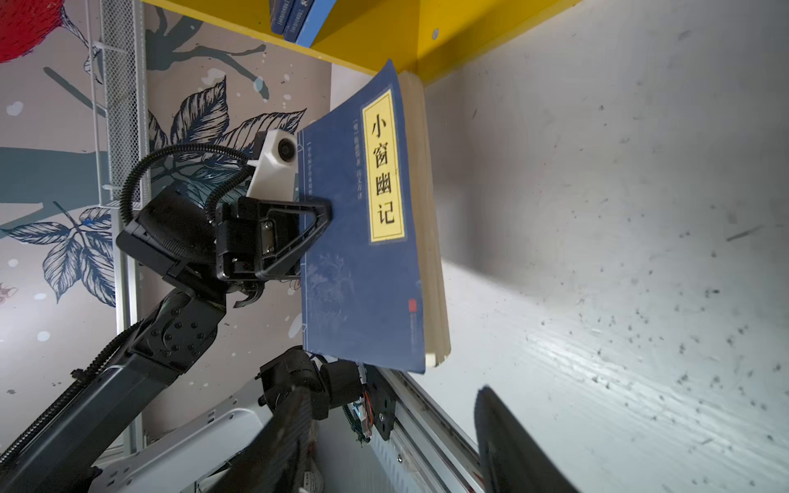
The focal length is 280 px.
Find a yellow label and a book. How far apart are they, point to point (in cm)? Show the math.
Yellow label: at (387, 228), depth ≈ 18.6 cm
Book: at (374, 303), depth ≈ 19.1 cm
Offset in the image plane ≈ 4.9 cm
Depth offset = 19.1 - 18.6 = 0.5 cm
Total distance = √(offset in the image plane² + depth offset²) = √(4.9² + 0.5²) = 4.9 cm
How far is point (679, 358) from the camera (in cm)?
14.2
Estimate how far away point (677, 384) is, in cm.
14.3
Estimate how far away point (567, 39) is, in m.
0.187
